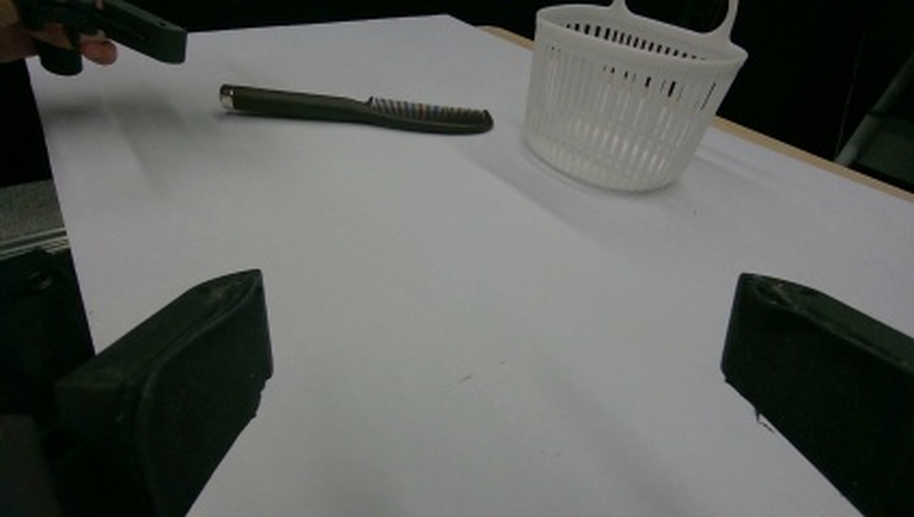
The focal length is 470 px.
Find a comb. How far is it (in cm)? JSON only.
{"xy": [356, 106], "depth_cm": 37.3}
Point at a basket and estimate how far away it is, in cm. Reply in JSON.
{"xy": [630, 102], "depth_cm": 29.0}
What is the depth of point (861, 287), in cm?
26.9
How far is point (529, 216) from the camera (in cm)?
29.7
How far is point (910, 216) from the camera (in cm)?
33.9
